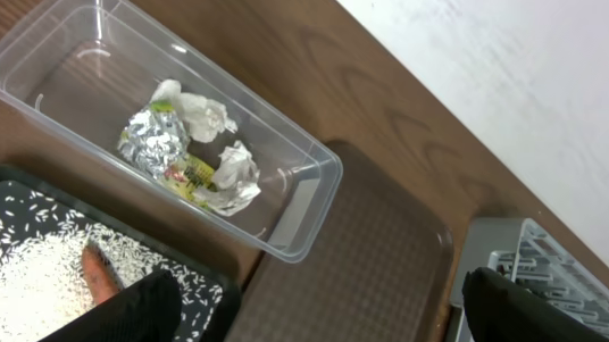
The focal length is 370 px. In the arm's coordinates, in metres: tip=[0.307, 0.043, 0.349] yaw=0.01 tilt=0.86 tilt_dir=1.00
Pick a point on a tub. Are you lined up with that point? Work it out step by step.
Tub: pixel (78, 77)
Spot straight below the gripper: (137, 253)
Offset right in the picture ≈ -0.077 m
Offset up in the picture ≈ 0.181 m
Picture right, in the arm's axes = (cos(yaw), sin(yaw)) = (cos(0.01), sin(0.01)) = (1.000, 0.010)
Picture up, in the arm's axes = (-sin(yaw), cos(yaw)) = (-0.010, 1.000)
Move = offset right · picture right + offset up · picture up = -0.077 · (1.000, 0.010) + 0.181 · (-0.010, 1.000) = (-0.079, 0.180) m
Goal = tip + move = (0.307, 0.043) + (-0.079, 0.180) = (0.228, 0.223) m
Length of the move = √((-0.079)² + 0.180²) = 0.197 m
Lined up (within 0.02 m)? 0.197 ≥ 0.02, so no
